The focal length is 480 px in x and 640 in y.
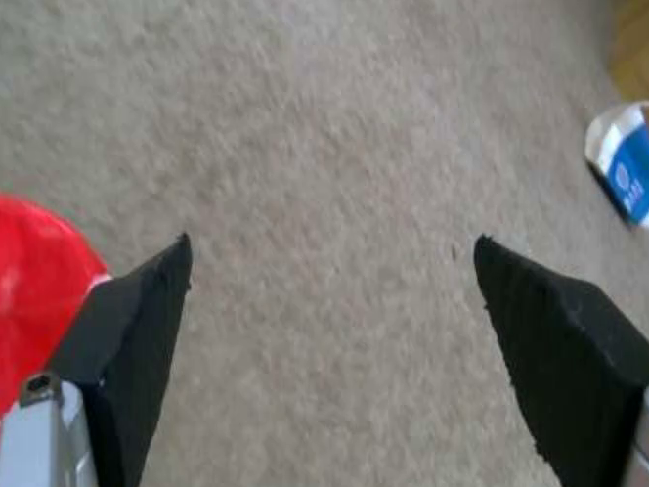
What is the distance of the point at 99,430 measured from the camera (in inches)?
3.29

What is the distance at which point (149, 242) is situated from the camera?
218 millimetres

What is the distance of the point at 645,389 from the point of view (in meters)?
0.09

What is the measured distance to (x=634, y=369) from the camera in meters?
0.09

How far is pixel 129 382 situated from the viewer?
0.09 metres

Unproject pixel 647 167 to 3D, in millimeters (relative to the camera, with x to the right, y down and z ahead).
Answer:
(419, -73, 637)

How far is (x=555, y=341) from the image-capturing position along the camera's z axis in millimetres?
105

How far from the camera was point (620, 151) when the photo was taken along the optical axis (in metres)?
0.63

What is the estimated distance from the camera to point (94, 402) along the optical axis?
82 mm

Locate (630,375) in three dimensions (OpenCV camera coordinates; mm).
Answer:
(56, 18, 89)

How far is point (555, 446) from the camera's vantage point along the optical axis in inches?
4.18
